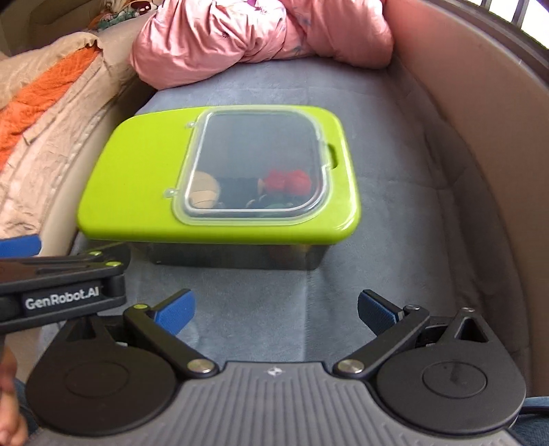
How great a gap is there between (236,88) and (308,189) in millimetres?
547

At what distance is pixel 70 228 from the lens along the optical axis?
0.701m

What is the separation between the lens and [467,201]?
1.352 feet

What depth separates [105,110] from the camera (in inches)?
31.62

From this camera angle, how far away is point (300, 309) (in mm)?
369

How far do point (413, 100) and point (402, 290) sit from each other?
1.845 ft

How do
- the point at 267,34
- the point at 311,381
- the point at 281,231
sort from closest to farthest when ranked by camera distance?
the point at 311,381
the point at 281,231
the point at 267,34

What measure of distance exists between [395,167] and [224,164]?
14.63 inches

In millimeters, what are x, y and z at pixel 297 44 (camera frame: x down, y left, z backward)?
(-639, -74, -694)

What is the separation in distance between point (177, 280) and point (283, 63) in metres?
0.782

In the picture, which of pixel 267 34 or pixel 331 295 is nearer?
pixel 331 295

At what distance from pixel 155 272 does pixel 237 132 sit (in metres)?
0.258

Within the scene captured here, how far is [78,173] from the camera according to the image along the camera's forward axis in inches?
28.24

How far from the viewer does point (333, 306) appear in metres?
0.358

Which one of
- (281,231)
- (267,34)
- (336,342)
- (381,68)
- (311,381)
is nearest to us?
(311,381)

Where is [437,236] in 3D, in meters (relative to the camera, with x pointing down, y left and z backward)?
(0.008, -0.307, -0.414)

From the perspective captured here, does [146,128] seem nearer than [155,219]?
No

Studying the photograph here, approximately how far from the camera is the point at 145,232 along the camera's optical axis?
26.9 cm

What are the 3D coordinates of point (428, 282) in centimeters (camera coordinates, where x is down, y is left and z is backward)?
(8.4, -25.7, -36.9)

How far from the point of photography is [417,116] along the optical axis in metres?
0.564

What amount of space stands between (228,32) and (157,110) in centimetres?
29.4

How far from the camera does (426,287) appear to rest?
365 mm

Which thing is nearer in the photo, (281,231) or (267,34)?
(281,231)
